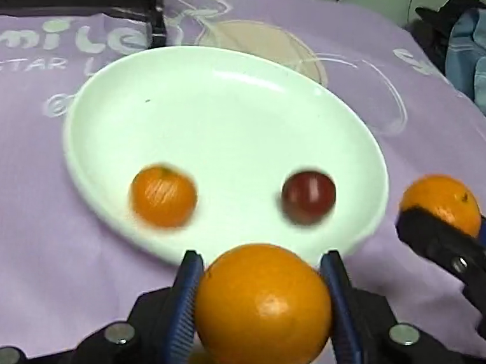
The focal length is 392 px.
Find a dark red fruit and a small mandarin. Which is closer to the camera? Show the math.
Dark red fruit: pixel (308, 196), depth ≈ 25.4 cm
Small mandarin: pixel (163, 196), depth ≈ 22.3 cm
Comparison: 22.3 < 25.4
Closer: small mandarin
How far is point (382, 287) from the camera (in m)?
0.256
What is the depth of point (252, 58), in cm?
38.1
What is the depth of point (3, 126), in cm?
26.2
